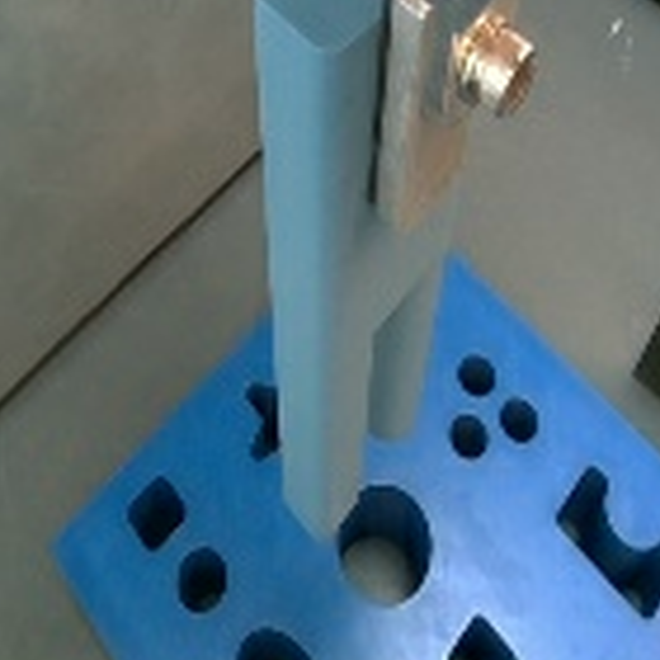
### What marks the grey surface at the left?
A thin dark diagonal line

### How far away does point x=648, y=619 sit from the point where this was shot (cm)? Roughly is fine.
Looks like 33 cm.

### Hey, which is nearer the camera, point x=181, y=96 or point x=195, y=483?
Point x=195, y=483, it seems.

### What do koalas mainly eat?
Koalas mainly eat eucalyptus leaves.

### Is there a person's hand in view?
No, no hand can be seen.

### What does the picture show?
A grey-blue gripper is held over a blue board with variously shaped holes, resting on a grey surface.

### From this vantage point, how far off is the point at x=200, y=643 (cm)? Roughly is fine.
Estimated at 32 cm.

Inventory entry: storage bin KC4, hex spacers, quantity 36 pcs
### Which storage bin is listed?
The storage bin listed is KC4.

